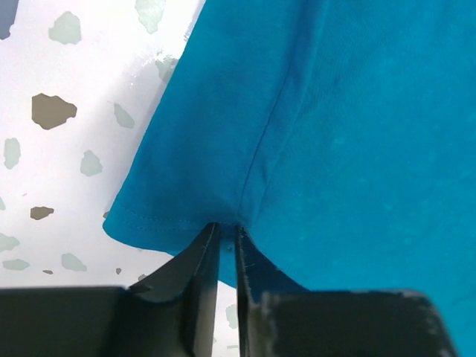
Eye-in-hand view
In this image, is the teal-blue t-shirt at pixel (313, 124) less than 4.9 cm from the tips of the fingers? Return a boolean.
false
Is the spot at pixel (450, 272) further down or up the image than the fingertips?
down
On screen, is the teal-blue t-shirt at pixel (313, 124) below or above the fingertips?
above
